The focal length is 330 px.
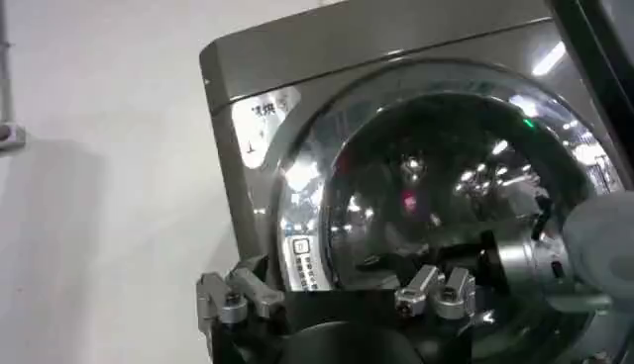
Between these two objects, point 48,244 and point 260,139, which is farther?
point 48,244

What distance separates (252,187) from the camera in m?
0.542

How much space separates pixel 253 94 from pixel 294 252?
11.10 inches

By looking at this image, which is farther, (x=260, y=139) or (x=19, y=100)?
(x=19, y=100)

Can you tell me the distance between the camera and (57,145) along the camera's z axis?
1349 millimetres

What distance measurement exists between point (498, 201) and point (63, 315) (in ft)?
4.822

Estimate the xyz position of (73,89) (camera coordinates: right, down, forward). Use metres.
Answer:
(-1.057, -0.419, 1.403)

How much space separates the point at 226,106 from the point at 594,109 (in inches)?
25.02

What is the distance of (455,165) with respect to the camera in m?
0.567

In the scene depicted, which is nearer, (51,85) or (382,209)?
(382,209)

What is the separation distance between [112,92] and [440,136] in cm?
140.5

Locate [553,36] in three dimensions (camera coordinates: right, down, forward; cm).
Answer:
(42.1, -26.9, 58.0)

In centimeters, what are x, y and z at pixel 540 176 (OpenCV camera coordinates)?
(37.3, -1.6, 54.4)

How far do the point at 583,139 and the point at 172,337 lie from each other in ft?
4.255

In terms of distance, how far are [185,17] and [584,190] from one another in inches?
62.12

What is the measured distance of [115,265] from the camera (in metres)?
1.226

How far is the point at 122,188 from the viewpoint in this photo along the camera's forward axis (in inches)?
50.91

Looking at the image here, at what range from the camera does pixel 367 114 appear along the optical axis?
531 mm

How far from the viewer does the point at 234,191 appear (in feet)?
1.813

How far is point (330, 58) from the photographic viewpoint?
571mm

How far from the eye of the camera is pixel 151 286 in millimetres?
1203
